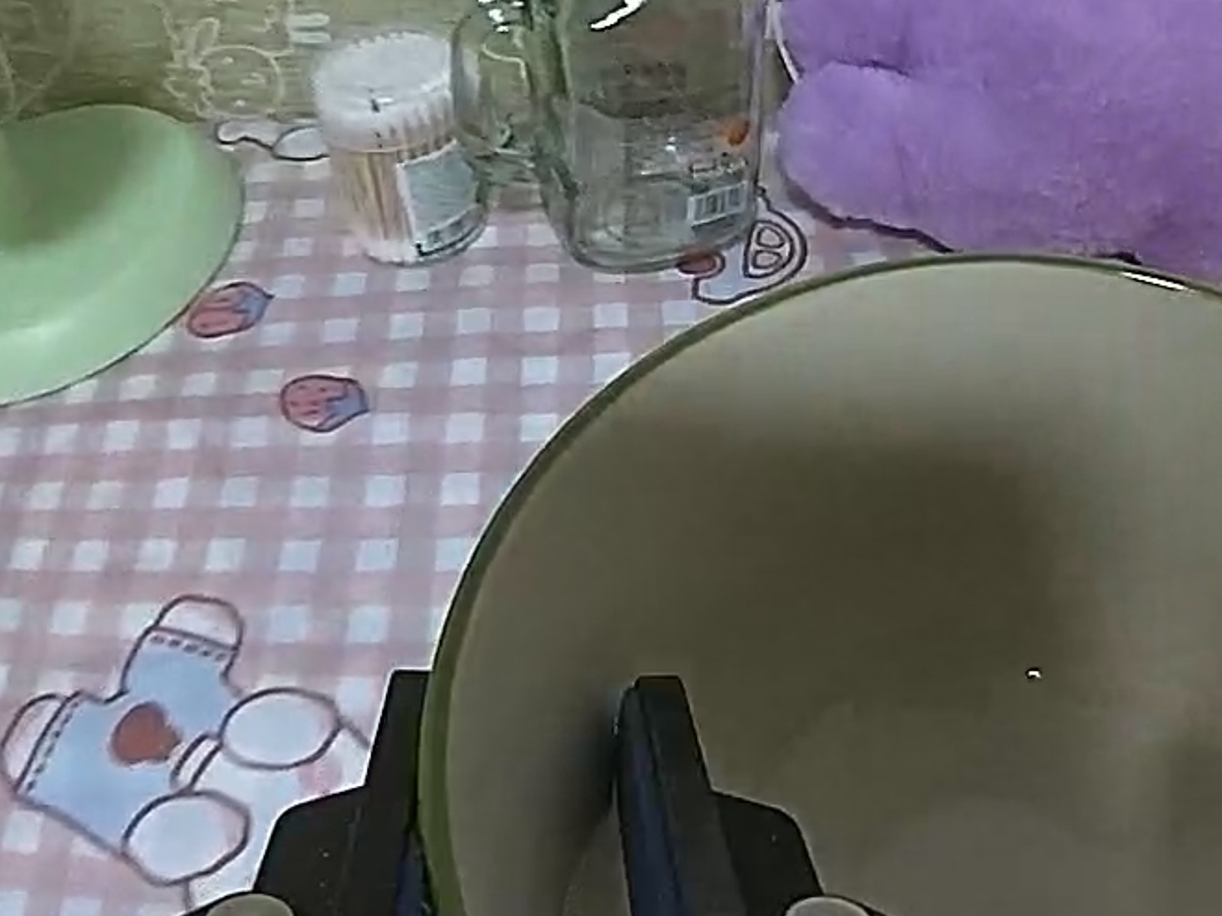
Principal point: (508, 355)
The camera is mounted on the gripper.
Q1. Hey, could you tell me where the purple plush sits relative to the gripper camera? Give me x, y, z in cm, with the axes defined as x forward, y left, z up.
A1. 34.8, -18.3, 10.9

